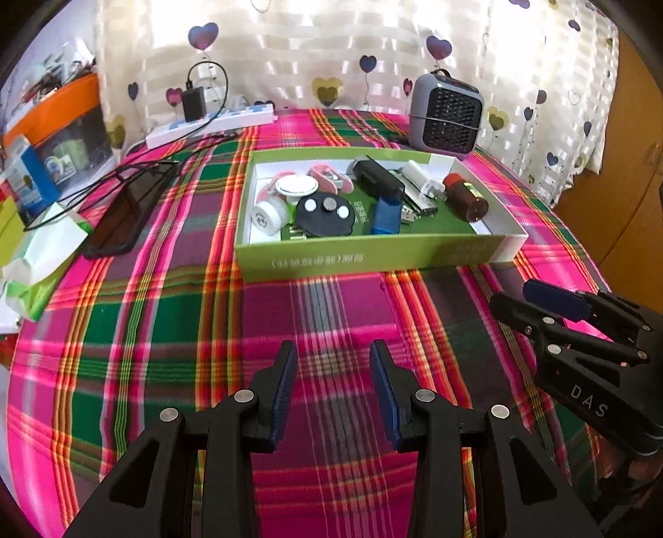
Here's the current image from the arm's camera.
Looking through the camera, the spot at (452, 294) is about 17.4 cm away.
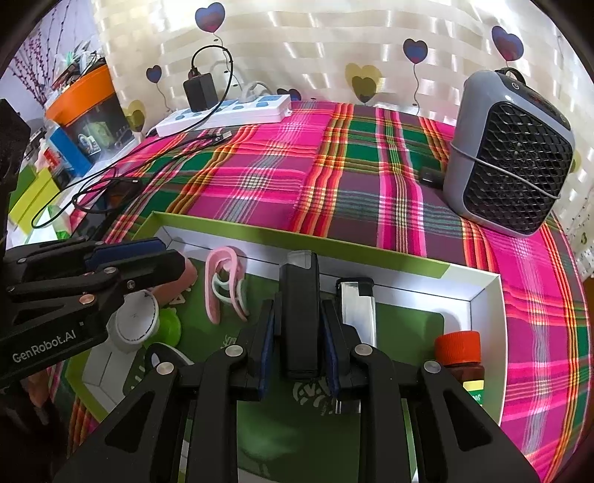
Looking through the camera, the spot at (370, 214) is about 17.2 cm away.
